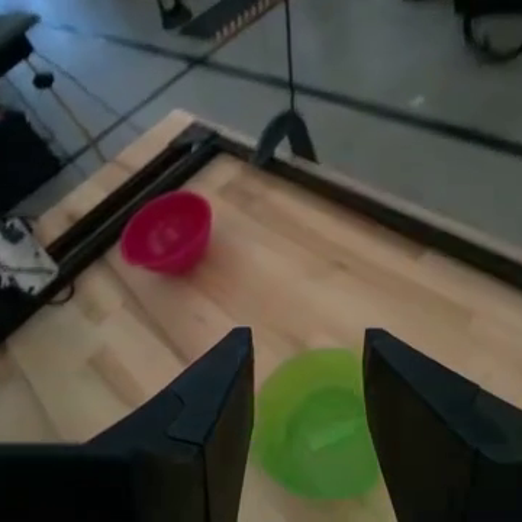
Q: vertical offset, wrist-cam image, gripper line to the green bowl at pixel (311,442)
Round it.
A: Down by 0.22 m.
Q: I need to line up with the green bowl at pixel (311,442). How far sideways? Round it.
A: Right by 0.03 m.
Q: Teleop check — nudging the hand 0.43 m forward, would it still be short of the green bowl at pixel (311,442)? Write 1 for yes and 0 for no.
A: 0
